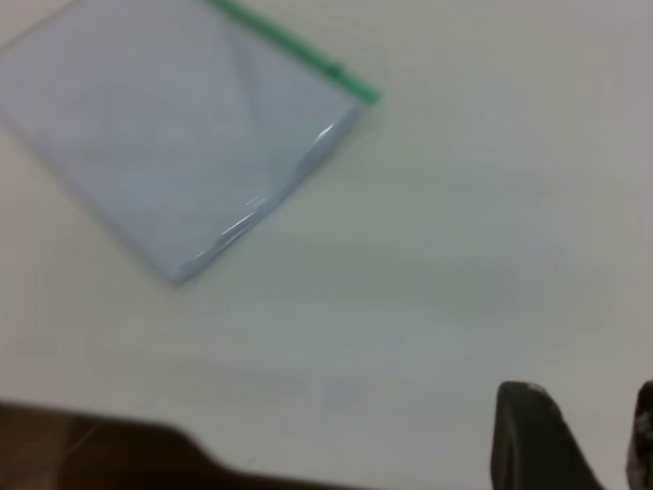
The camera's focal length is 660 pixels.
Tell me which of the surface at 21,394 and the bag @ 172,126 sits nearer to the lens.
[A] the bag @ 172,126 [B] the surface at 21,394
B
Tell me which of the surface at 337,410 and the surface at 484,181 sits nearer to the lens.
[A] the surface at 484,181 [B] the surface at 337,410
B
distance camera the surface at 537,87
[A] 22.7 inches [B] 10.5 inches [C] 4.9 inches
A
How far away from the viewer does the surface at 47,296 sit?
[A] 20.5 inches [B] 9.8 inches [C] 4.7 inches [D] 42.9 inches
A
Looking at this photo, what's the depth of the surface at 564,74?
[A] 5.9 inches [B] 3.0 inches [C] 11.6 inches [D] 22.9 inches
D
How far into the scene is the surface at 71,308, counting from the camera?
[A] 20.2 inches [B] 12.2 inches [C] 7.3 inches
A
